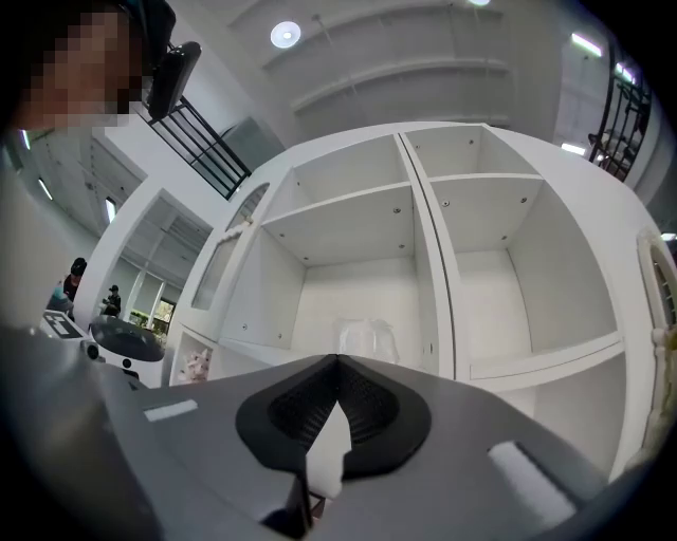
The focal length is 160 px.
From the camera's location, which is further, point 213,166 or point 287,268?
point 213,166

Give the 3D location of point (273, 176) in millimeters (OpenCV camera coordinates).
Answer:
(-269, -382, 567)

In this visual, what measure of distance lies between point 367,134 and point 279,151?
2617mm

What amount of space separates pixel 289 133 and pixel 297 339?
416.0 centimetres

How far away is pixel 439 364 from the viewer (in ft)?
0.440

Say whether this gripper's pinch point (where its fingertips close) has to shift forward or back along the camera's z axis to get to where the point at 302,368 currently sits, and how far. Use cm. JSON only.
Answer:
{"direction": "back", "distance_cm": 2.1}

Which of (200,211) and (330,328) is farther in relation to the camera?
(200,211)

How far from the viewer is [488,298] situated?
317 millimetres

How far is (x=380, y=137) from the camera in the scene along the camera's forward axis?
425 mm

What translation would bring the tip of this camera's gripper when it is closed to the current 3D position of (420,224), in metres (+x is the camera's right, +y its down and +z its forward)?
(0.139, -0.129, 0.134)

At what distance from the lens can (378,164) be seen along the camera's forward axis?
506 millimetres

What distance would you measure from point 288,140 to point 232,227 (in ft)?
11.927

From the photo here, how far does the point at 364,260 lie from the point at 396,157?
1.248 ft

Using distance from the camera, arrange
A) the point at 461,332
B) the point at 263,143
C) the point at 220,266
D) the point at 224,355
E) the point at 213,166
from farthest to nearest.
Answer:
1. the point at 263,143
2. the point at 213,166
3. the point at 220,266
4. the point at 224,355
5. the point at 461,332

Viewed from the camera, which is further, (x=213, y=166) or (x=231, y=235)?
(x=213, y=166)

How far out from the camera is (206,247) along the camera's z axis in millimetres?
1414

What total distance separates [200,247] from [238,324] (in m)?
3.153

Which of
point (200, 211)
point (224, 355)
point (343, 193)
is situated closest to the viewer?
point (224, 355)

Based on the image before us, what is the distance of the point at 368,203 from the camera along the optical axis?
1.040ft

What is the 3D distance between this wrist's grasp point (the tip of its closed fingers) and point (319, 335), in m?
0.380

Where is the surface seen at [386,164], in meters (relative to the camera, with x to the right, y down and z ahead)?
(0.167, -0.383, 0.499)

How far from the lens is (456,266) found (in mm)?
170

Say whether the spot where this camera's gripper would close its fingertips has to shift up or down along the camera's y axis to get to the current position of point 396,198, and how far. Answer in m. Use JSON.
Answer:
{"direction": "up", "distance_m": 0.199}

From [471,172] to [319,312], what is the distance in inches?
28.74

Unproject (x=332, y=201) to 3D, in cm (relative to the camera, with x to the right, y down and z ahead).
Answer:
(-1.5, -15.0, 32.7)

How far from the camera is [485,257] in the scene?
1.182ft

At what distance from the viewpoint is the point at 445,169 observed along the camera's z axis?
0.449 metres
